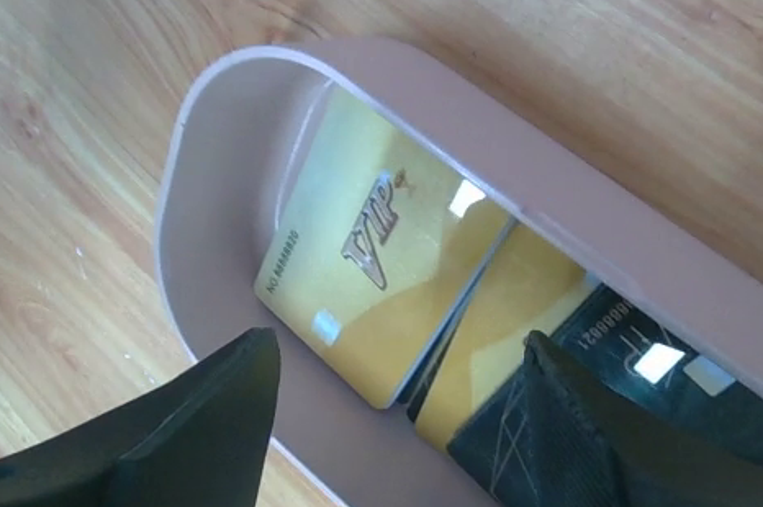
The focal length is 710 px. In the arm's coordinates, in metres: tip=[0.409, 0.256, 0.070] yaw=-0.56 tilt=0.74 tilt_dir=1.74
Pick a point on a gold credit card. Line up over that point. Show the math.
Gold credit card: pixel (387, 229)
Where the gripper would land: (464, 293)
Gap right in the picture ≈ -0.022 m
Gap up in the picture ≈ 0.014 m
Picture right, in the arm's axes = (cos(yaw), sin(yaw)) = (cos(-0.56), sin(-0.56)) = (0.847, -0.531)
Picture up, in the arm's axes = (-sin(yaw), cos(yaw)) = (0.531, 0.847)
Move = gap right · picture right + gap up · picture up = -0.022 · (0.847, -0.531) + 0.014 · (0.531, 0.847) = (-0.011, 0.024) m
New position = tip + move = (0.409, 0.256) + (-0.011, 0.024) = (0.398, 0.280) m
Length of the move = √((-0.011)² + 0.024²) = 0.026 m
Lined up already (within 0.02 m)? 0.026 ≥ 0.02, so no
